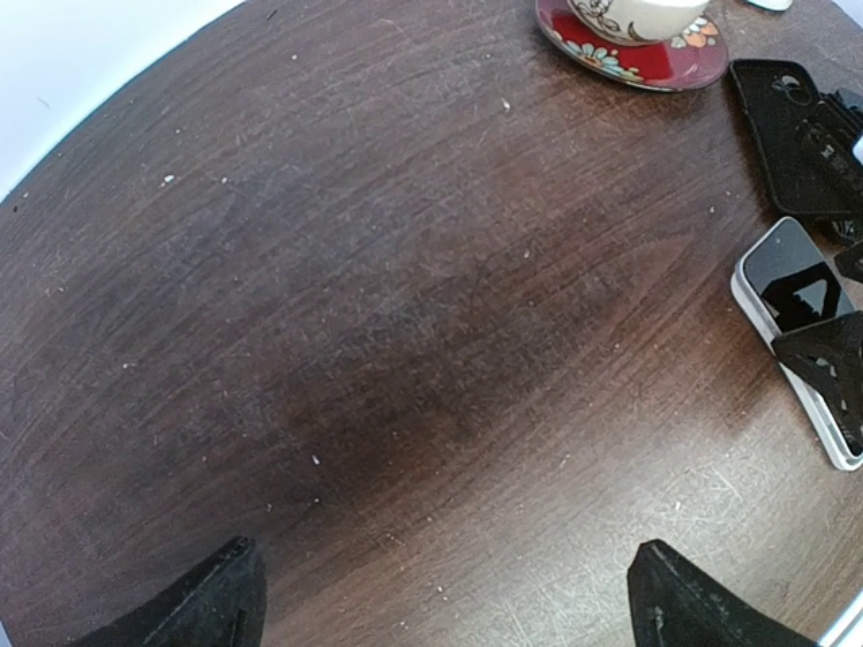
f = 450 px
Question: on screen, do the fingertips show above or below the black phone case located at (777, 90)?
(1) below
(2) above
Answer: 1

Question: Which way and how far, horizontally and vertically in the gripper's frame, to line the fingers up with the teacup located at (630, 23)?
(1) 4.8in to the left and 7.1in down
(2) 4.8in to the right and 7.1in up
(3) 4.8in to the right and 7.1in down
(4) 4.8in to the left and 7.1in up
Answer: 2

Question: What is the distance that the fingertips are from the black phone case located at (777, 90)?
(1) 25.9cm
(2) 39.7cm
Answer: 2

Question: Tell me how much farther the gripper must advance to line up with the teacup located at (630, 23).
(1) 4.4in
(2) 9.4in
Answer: 2

